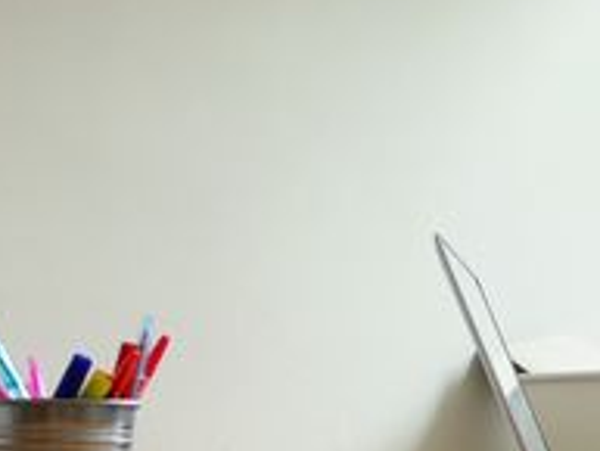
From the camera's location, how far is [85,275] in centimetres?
154

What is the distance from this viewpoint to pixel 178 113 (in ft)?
5.41

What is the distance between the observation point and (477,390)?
2.01 meters

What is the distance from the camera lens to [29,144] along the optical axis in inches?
59.0

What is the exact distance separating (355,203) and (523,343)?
11.6 inches

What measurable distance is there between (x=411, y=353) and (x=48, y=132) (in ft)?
1.75

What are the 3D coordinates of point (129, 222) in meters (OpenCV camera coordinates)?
(-0.13, 0.00, 1.59)

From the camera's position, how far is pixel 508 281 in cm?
209

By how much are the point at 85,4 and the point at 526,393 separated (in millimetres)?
648

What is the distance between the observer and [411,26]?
77.3 inches

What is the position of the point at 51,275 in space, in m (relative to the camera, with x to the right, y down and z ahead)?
(-0.18, 0.04, 1.51)

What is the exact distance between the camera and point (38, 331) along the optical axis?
149cm

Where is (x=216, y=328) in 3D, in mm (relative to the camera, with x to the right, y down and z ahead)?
(-69, 85, 1670)

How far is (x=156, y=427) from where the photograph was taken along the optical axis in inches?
62.6

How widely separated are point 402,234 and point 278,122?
0.72 ft

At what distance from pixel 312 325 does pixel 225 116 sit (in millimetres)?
210

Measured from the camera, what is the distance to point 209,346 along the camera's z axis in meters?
1.66

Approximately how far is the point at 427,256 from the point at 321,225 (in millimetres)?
183
